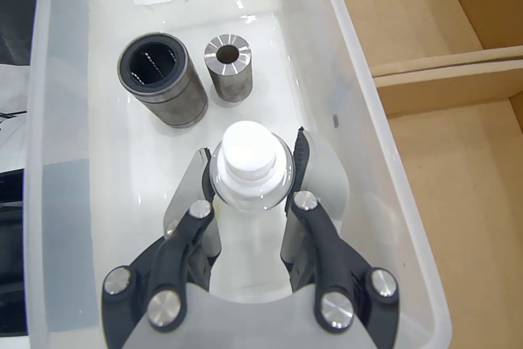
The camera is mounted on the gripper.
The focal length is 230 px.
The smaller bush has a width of 3.4 centimeters.
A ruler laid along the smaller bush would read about 6.0 centimeters.
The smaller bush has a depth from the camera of 18.0 centimeters.
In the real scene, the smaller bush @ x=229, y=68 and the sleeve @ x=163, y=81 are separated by 5.1 centimeters, point to point.
